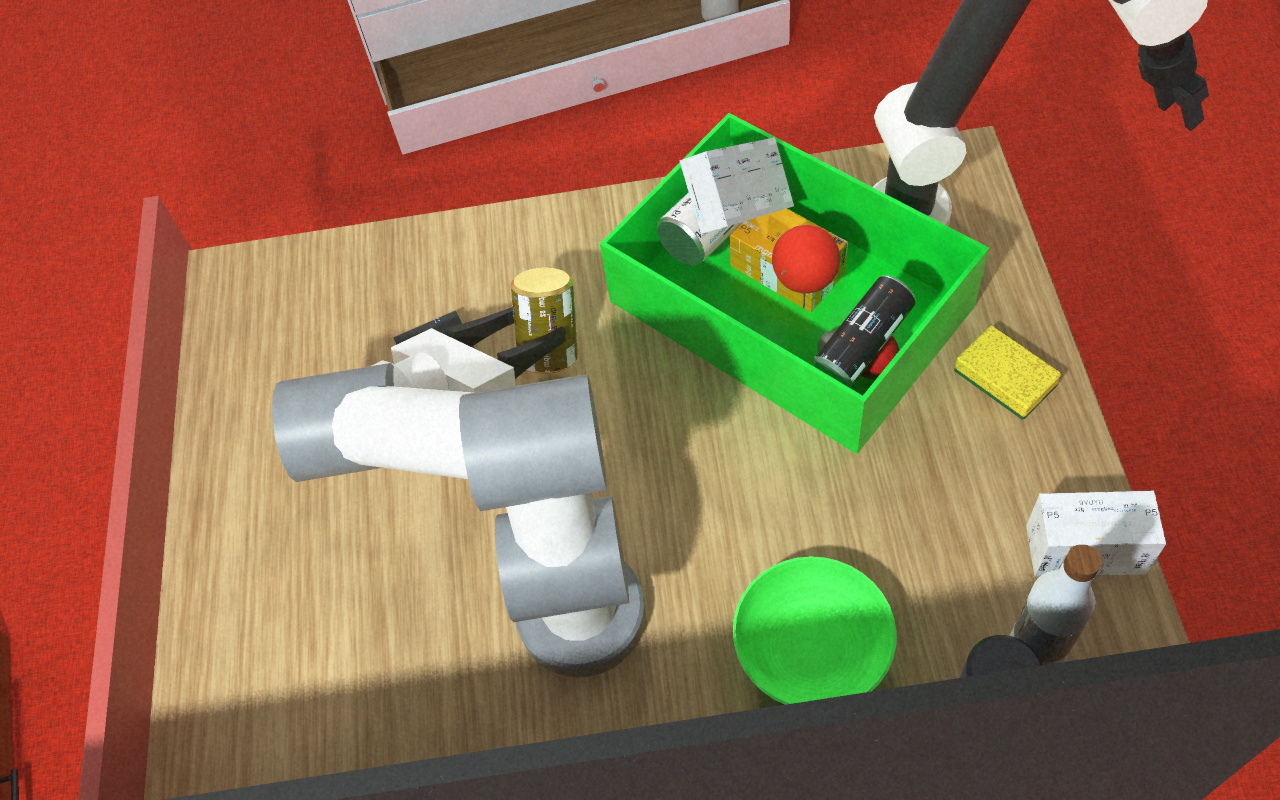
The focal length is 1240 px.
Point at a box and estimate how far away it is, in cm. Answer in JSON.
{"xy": [1098, 526], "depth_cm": 130.4}
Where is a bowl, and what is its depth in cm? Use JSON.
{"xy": [814, 631], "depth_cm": 135.2}
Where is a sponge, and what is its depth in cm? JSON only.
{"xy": [1007, 372], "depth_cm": 147.1}
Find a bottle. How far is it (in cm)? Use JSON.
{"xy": [1059, 606], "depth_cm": 117.9}
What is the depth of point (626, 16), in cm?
279.5
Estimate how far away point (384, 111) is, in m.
2.716
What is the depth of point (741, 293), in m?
1.595
